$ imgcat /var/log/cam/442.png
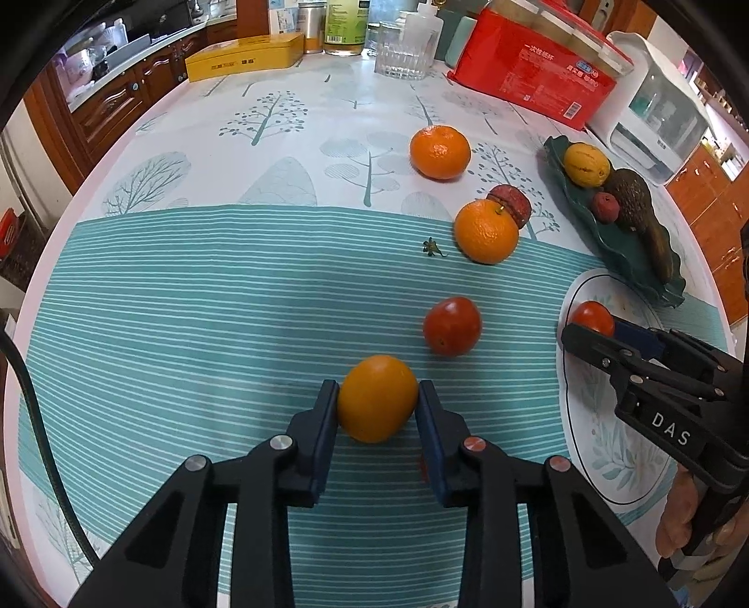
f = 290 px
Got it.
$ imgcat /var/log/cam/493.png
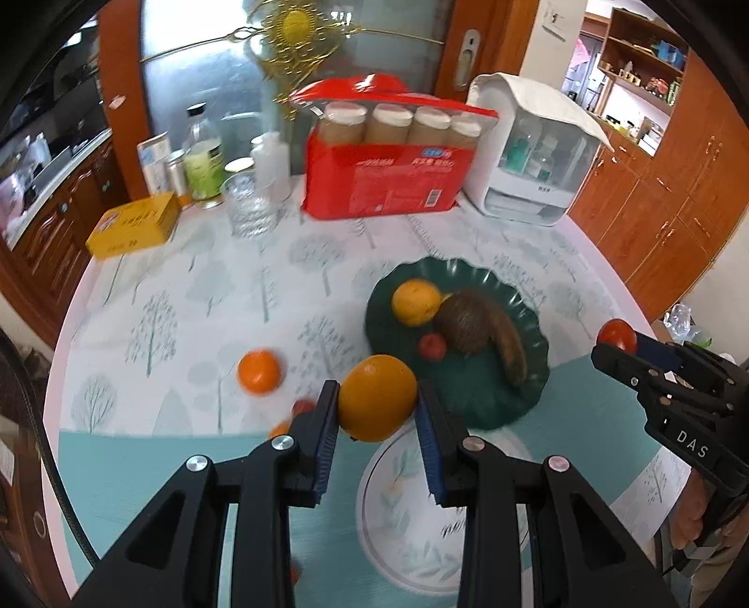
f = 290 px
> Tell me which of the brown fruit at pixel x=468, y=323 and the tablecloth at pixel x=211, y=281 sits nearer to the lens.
I'd say the brown fruit.
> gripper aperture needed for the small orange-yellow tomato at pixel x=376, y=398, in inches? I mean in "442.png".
Around 1.4 inches, I'd say.
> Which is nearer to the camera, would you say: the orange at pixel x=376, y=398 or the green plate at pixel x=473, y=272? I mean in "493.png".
Going with the orange.
